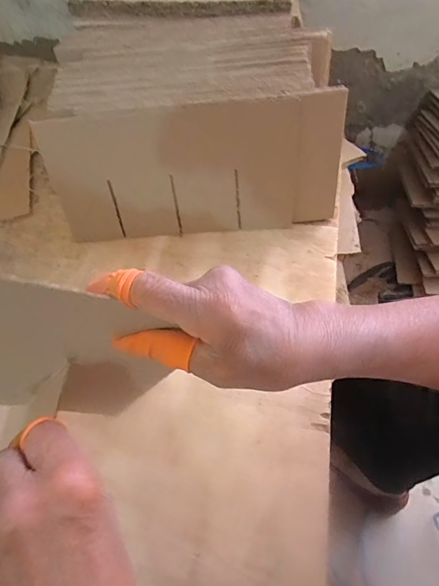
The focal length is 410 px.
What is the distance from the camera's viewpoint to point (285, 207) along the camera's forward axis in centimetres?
56.3

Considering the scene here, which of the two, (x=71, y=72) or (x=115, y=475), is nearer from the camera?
(x=115, y=475)

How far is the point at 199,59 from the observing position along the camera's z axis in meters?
0.502

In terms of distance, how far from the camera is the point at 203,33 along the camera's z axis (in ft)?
1.734

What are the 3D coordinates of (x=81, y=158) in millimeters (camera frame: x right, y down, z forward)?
(-171, -166, 508)

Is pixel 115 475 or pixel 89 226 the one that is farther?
pixel 89 226

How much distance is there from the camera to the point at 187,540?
39.8 cm

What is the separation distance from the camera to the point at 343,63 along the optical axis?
0.771 meters

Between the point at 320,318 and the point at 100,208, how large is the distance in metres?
0.400

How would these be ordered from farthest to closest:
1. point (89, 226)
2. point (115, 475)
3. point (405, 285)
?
point (405, 285) > point (89, 226) > point (115, 475)

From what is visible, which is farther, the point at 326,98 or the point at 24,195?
the point at 24,195

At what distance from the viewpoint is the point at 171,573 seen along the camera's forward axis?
1.260ft

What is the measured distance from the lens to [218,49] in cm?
50.9

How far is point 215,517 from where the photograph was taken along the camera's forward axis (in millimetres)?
404

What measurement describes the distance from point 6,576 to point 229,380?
0.132m

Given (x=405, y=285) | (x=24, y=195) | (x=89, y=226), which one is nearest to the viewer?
(x=89, y=226)

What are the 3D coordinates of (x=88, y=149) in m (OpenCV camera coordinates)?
(-0.159, -0.174, 0.499)

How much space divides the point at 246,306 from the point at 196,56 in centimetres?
41.6

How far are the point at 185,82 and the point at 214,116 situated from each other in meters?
0.058

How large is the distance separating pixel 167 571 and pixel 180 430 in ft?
0.414

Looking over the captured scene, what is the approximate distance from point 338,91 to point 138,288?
0.363 meters

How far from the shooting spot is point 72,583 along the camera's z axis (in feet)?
0.568

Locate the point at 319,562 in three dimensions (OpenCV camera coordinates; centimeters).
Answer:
(9.1, 24.5, 37.3)
